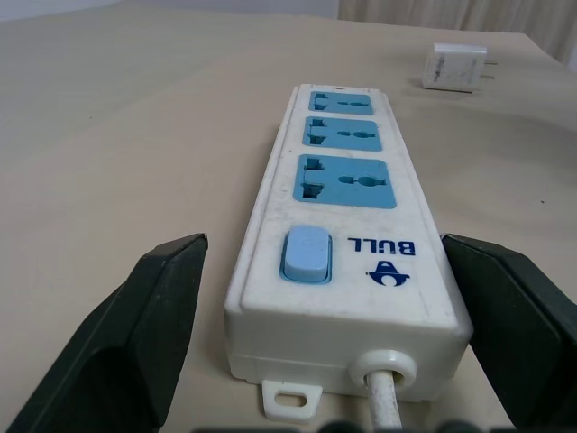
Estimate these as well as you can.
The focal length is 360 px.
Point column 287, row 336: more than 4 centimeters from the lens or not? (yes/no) Yes
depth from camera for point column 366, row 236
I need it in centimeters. 10.2 centimeters
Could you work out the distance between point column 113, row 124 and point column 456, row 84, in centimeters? 29.0 centimeters
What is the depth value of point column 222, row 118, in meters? 0.254 meters
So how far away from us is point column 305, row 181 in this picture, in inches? 5.0 inches
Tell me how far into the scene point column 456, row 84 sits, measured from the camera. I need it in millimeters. 320 millimeters
